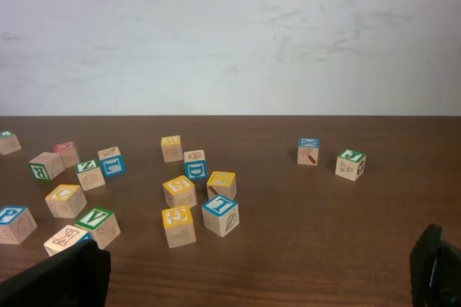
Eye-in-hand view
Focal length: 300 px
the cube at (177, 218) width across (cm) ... 3.0
